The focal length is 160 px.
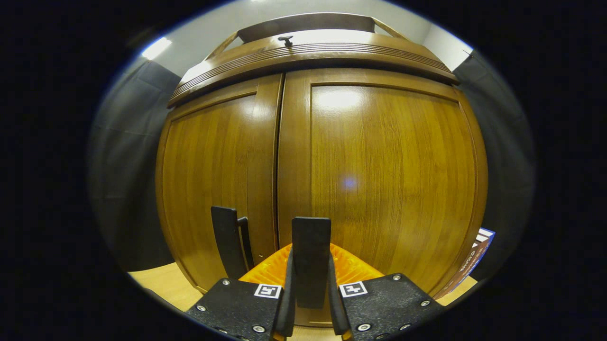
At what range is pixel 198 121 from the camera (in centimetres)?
19.0

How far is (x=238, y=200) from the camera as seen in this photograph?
16.4 centimetres

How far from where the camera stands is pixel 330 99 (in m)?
0.151

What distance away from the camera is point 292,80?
162 mm

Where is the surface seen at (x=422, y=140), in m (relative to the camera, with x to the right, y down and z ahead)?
(0.130, -0.042, 0.127)

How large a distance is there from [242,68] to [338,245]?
31.0 centimetres

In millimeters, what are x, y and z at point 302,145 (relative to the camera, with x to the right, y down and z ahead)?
(-2, -33, 153)

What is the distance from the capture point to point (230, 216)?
4.87 inches

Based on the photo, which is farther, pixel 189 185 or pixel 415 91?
pixel 189 185

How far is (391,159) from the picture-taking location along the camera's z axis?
13.5 cm

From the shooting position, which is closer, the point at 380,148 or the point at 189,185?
the point at 380,148

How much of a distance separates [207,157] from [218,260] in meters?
0.175

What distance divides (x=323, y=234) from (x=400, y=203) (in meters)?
0.087

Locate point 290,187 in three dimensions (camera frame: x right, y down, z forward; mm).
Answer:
(-14, 15, 152)

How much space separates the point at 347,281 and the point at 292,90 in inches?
8.50

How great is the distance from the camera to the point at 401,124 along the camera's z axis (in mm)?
133

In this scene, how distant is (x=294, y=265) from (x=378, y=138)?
0.509 ft

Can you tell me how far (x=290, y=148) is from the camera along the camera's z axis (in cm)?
15.5

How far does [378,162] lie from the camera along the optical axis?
13.8 cm

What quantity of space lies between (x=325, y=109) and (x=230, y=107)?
0.134 meters
